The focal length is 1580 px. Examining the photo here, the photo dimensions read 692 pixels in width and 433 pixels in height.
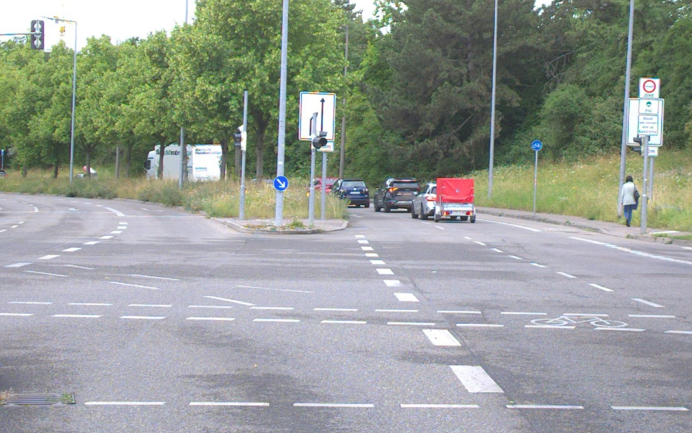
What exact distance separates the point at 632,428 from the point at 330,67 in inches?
2107

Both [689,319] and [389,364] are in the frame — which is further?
[689,319]

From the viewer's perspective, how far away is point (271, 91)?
200 ft

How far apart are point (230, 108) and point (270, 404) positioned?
5111 centimetres

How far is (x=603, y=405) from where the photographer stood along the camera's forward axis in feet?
34.3

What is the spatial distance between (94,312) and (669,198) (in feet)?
135

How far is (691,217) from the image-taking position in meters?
47.9

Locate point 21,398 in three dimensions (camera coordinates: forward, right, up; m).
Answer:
(10.46, -2.15, -1.20)

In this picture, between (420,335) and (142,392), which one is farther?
(420,335)

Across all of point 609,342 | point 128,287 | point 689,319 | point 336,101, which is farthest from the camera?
point 336,101

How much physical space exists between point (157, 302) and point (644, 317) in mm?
5659

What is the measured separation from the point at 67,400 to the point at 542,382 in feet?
11.4

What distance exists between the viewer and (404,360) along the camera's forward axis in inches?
507

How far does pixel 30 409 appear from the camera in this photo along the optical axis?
33.1ft

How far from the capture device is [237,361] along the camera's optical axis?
1261cm

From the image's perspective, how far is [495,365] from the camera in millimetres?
12622

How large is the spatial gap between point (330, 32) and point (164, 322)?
46.8 m

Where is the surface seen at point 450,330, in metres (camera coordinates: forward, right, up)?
(15.51, 1.02, -1.11)

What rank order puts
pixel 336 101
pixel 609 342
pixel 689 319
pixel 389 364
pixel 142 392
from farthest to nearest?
pixel 336 101 > pixel 689 319 > pixel 609 342 > pixel 389 364 > pixel 142 392

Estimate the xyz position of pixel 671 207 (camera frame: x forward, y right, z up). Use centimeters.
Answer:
(5067, 1043, 30)

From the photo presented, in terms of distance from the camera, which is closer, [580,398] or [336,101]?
[580,398]

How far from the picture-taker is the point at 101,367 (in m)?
12.0

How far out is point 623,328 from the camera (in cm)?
1609
